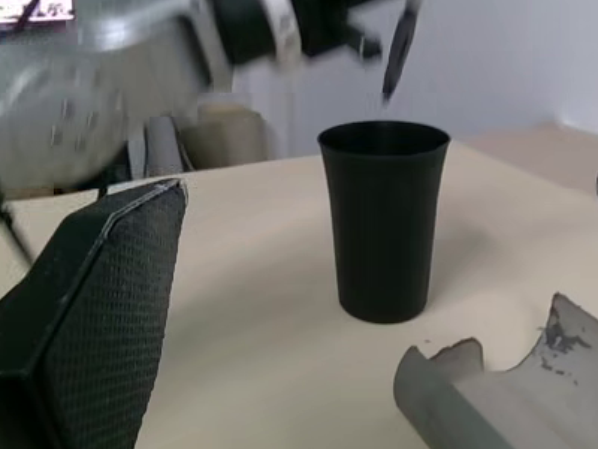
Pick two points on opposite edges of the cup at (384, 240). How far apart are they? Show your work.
Physical size ≈ 13.0 cm
Edges: (384, 121), (384, 322)
Size in the image = 322 - 121 = 201 px
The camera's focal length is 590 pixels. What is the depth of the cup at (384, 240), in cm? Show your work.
Distance = focal length * physical size / size in the image = 590 * 13.0 / 201 = 38.2 cm
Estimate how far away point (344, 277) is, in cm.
37.6
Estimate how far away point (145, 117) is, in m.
0.27
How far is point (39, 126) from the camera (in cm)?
23.6
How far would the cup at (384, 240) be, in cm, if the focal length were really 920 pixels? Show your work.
Distance = focal length * physical size / size in the image = 920 * 13.0 / 201 = 59.5 cm
